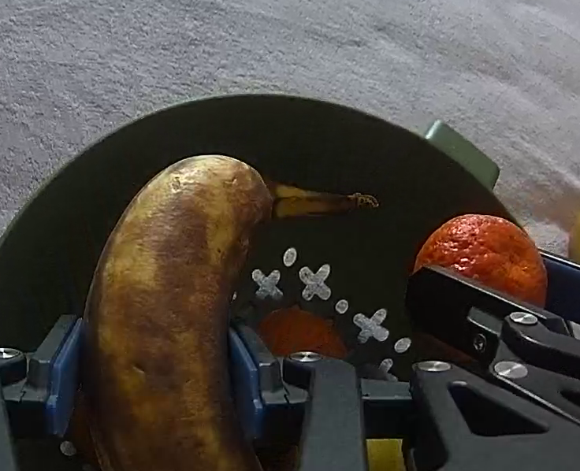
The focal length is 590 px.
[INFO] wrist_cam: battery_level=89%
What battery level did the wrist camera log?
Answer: 89%
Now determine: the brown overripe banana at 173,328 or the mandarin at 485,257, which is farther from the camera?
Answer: I think the mandarin.
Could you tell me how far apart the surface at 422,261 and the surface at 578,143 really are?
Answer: Around 27.6 cm.
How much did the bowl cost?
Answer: I can't tell the bowl's price from a photo.
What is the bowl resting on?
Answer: A light grey cloth-like surface
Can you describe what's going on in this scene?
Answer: A robot gripper with black jaws is positioned around a browned banana over a dark green bowl with white decorations inside. A round orange citrus fruit is visible to the right, partly hidden by the gripper. The background is a light grey, fabric-like surface.
